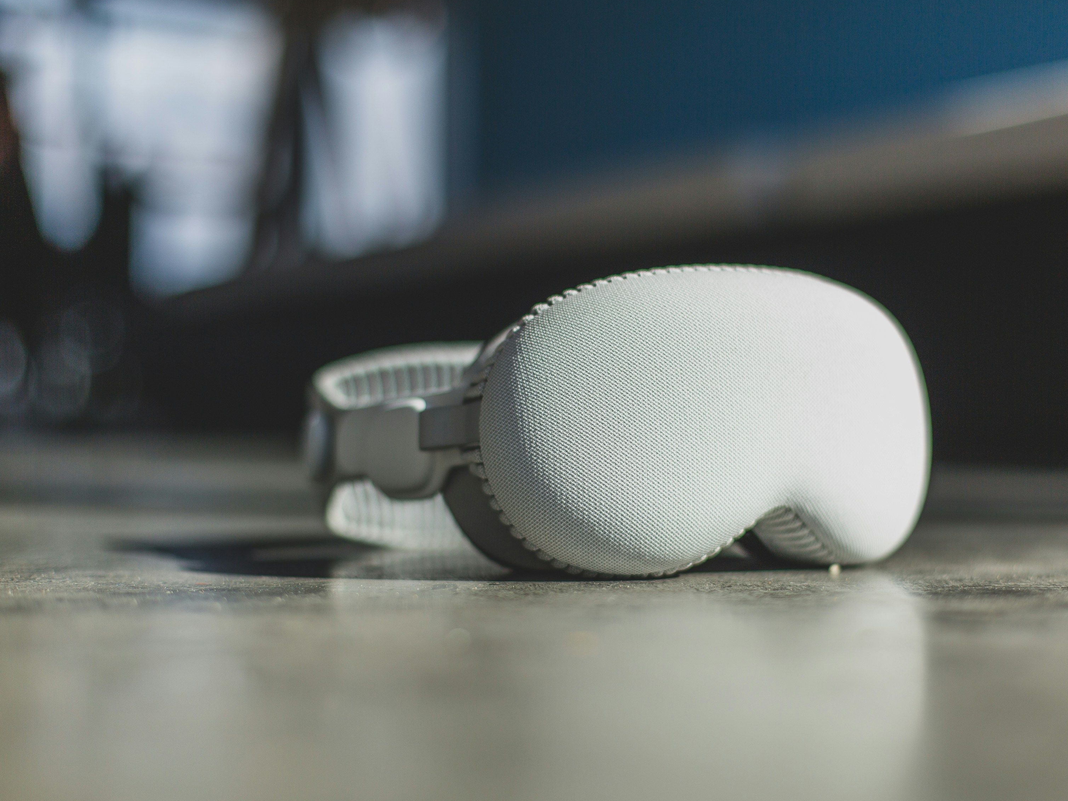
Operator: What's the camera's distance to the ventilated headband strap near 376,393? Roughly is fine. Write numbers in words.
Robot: seventy-nine centimetres
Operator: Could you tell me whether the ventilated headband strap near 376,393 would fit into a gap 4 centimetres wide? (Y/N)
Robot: N
